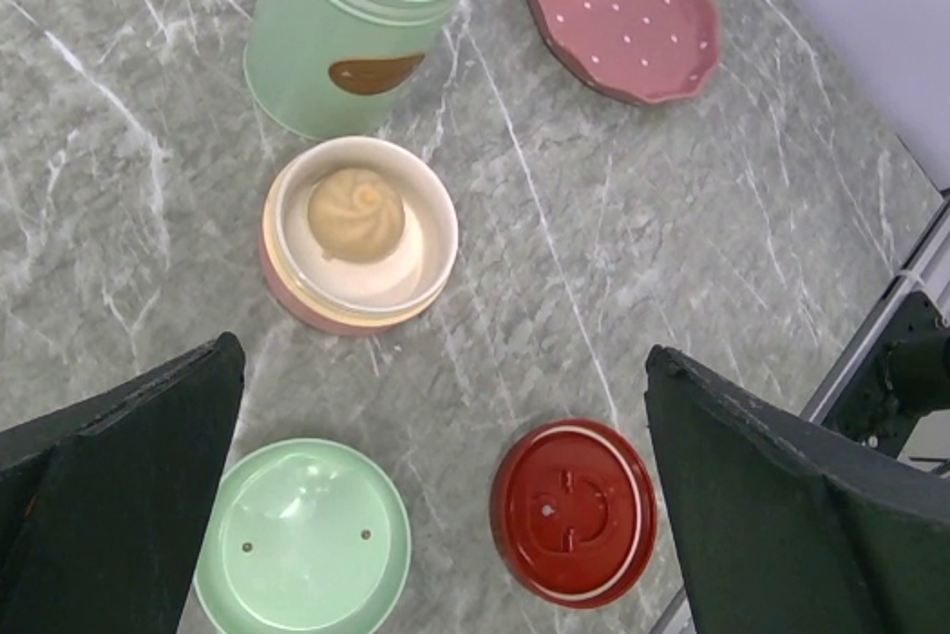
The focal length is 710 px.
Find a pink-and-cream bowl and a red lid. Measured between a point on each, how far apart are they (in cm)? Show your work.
Pink-and-cream bowl: pixel (361, 288), depth ≈ 43.4 cm
Red lid: pixel (574, 508), depth ≈ 46.6 cm
Gap in the image plane ≈ 19.8 cm
Depth gap = 46.6 - 43.4 = 3.2 cm
Total distance = √(gap in the image plane² + depth gap²) = √(19.8² + 3.2²) = 20.1 cm
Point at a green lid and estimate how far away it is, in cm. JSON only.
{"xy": [303, 549], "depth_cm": 39.0}
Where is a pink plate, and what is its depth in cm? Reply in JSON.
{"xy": [621, 0], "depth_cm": 61.9}
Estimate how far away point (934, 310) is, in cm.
67.6
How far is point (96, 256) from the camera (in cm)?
39.9
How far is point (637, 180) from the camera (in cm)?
57.9
